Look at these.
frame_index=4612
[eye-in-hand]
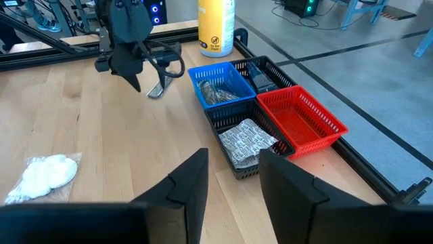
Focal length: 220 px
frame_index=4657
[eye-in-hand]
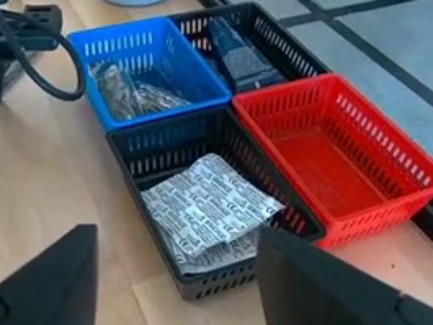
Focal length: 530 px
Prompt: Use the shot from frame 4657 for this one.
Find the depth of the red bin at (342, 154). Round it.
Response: 20 inches.

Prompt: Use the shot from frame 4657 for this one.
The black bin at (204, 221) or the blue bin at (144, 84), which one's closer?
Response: The black bin.

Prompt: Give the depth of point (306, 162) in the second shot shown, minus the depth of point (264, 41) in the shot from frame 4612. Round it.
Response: -85 inches.

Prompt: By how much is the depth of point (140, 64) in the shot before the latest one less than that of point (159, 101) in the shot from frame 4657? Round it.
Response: 4 inches.

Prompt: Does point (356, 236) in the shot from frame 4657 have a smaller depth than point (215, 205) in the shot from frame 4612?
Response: No.

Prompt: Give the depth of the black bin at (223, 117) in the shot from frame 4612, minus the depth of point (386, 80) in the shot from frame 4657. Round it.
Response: -64 inches.

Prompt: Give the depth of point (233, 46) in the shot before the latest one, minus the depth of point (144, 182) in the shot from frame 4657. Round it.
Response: 11 inches.

